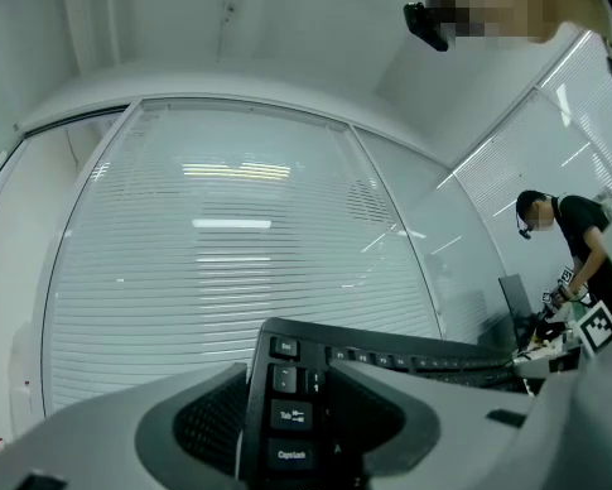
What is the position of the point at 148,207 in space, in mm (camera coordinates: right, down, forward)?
(-444, -121, 440)

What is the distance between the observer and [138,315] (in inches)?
12.02

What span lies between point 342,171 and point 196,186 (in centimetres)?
61.4

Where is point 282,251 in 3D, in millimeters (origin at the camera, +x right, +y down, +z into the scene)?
(-66, 19, 522)

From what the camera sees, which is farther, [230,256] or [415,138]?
[415,138]

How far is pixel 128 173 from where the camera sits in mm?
469

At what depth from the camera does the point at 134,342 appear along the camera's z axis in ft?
0.897

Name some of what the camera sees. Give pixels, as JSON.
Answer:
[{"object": "black plastic keyboard", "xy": [293, 455]}]

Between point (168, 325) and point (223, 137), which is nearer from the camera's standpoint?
point (168, 325)

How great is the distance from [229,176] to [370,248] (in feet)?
1.778

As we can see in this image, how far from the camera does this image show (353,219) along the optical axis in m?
0.703

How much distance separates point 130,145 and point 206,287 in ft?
2.221

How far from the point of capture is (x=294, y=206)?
2.065ft

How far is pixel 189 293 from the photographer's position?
37.6 cm

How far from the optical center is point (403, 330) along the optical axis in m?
0.536

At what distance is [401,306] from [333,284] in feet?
0.856

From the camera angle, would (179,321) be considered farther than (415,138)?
No

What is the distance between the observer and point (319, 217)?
64.4 centimetres
